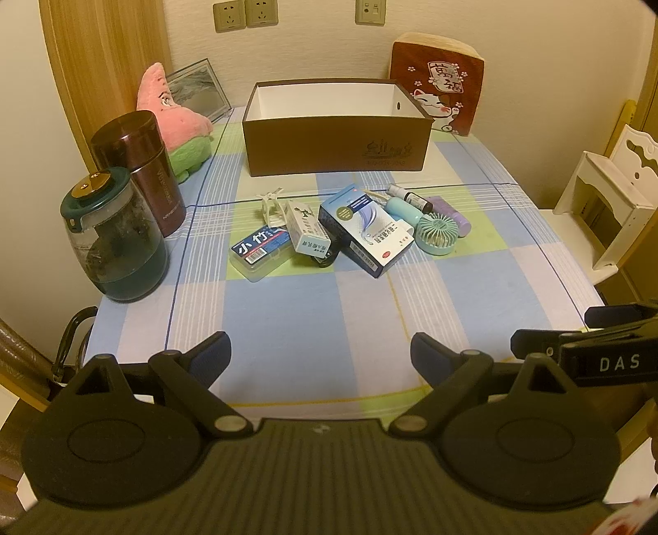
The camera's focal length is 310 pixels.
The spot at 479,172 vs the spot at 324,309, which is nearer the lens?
the spot at 324,309
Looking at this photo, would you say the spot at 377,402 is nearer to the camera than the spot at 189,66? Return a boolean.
true
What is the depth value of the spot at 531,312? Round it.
0.37m
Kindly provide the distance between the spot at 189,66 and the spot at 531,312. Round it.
0.90m
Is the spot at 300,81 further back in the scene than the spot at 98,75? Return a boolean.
true
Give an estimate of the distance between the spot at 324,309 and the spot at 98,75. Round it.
0.51m
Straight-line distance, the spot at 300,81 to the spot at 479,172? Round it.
0.46m
